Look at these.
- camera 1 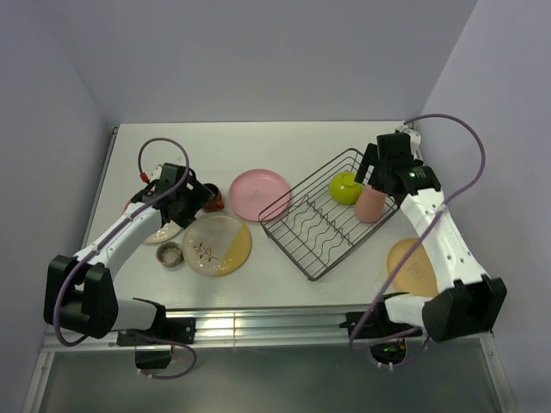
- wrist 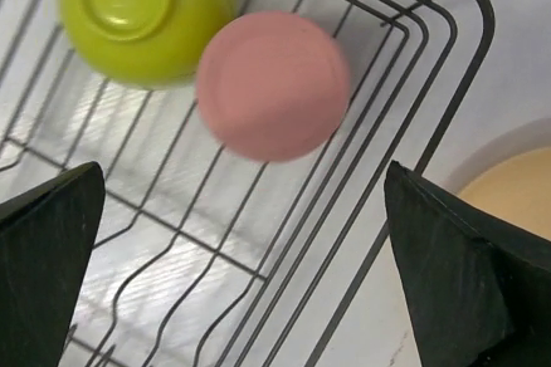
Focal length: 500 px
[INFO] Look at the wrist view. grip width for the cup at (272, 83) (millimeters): 61
